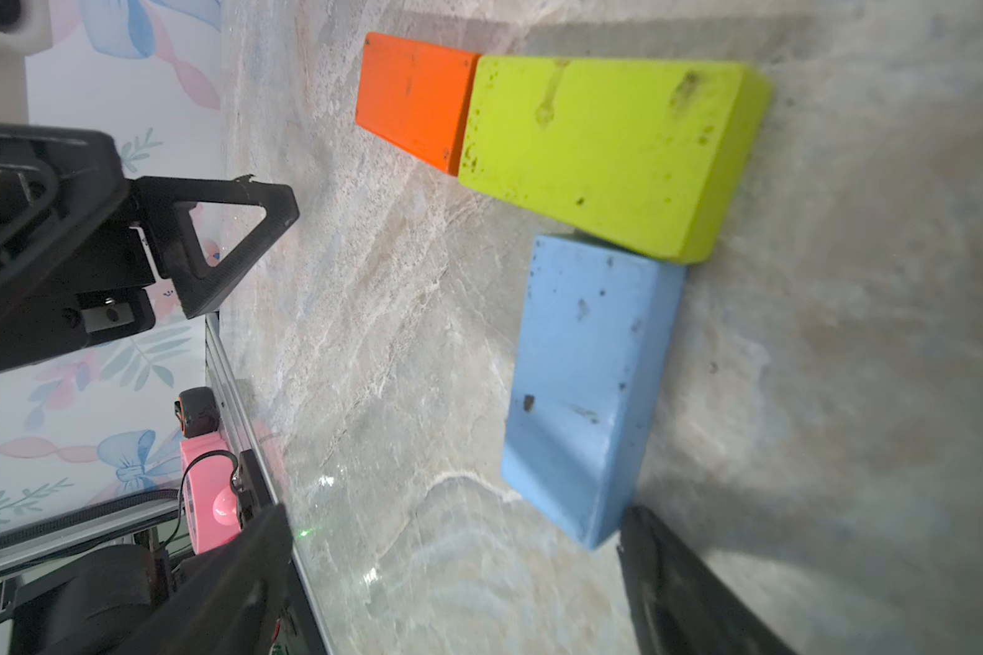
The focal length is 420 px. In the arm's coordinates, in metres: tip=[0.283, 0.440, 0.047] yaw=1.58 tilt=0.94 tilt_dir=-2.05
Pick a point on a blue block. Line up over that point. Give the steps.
Blue block: pixel (590, 385)
Spot straight below the gripper: (514, 504)
Offset right in the image ≈ 0.020 m
Offset up in the image ≈ 0.033 m
Image right, in the arm's axes = (cos(yaw), sin(yaw)) = (cos(1.58), sin(1.58)) = (-0.009, 1.000)
Image up, in the arm's axes = (-sin(yaw), cos(yaw)) = (-1.000, -0.009)
Move = offset right × image right + offset up × image up = 0.020 × (-0.009, 1.000) + 0.033 × (-1.000, -0.009) = (-0.033, 0.020) m
Target = tip + move = (0.283, 0.440) + (-0.033, 0.020) = (0.250, 0.460) m
Length of the move = √((-0.033)² + 0.020²) = 0.039 m
Lined up before moving (within 0.02 m)? 0.039 ≥ 0.02, so no
